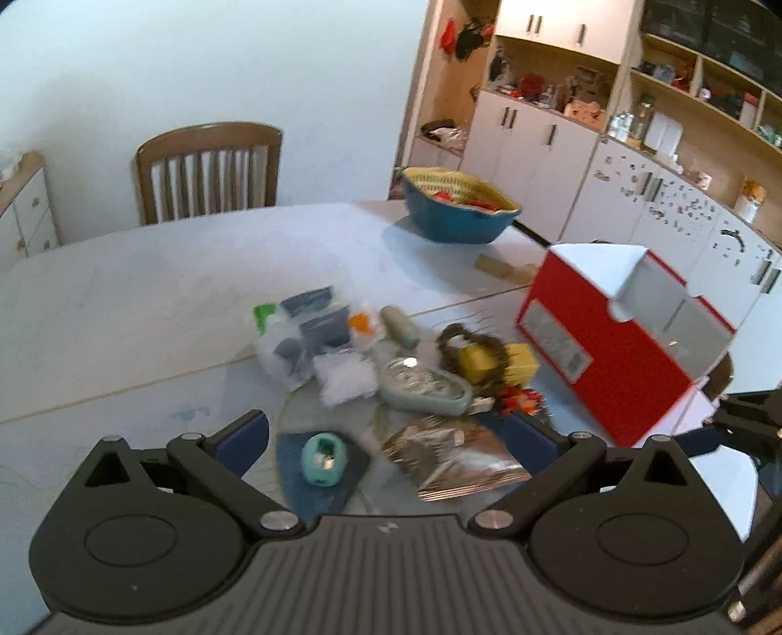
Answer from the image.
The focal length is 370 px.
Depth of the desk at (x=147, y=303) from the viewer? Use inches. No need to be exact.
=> 13 inches.
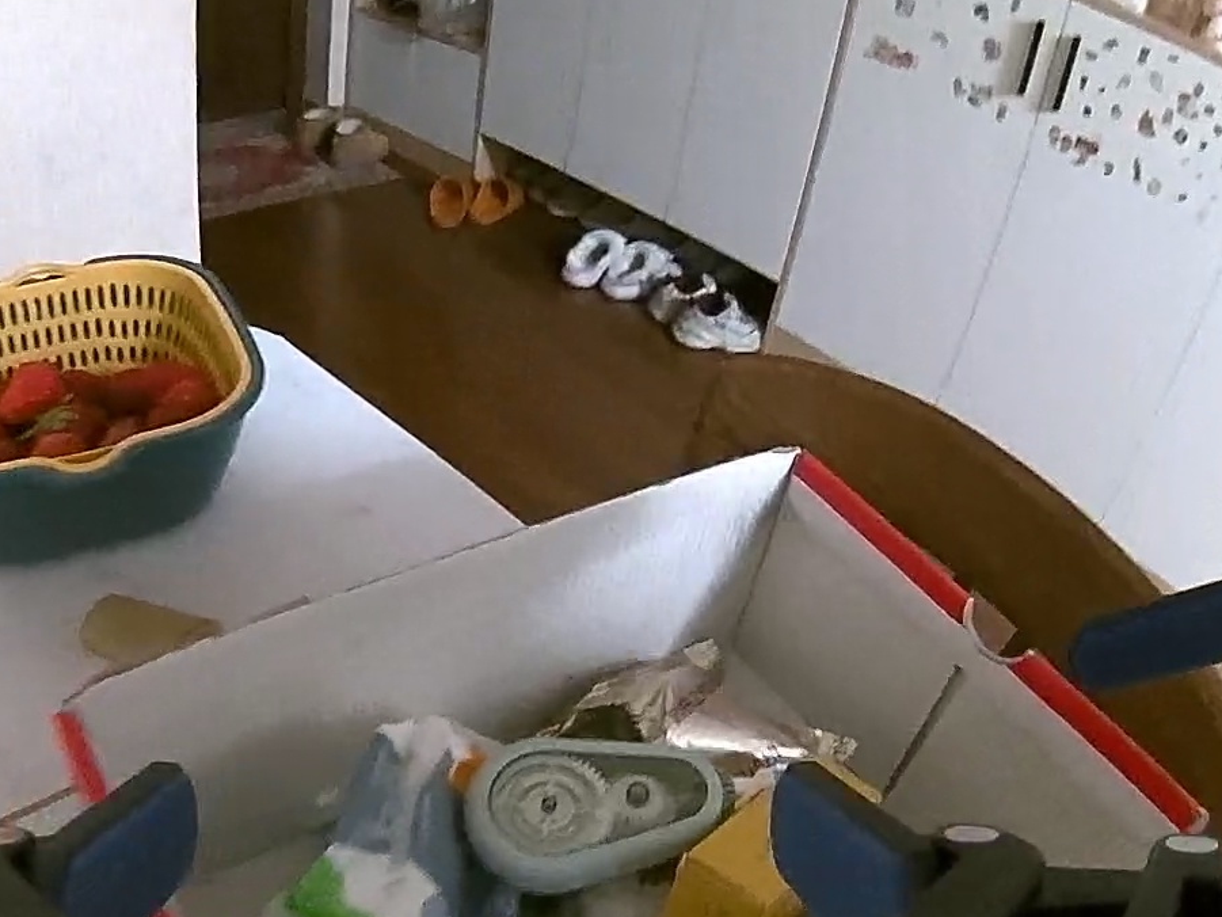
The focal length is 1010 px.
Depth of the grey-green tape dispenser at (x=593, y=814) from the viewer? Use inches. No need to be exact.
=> 12 inches.
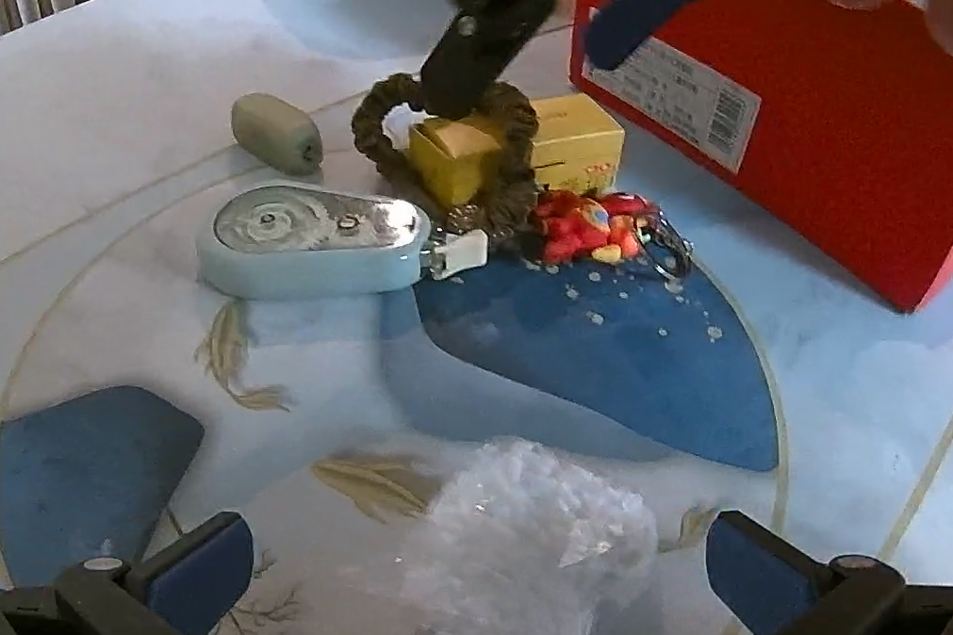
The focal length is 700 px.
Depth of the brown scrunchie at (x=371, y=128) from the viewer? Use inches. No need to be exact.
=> 10 inches.
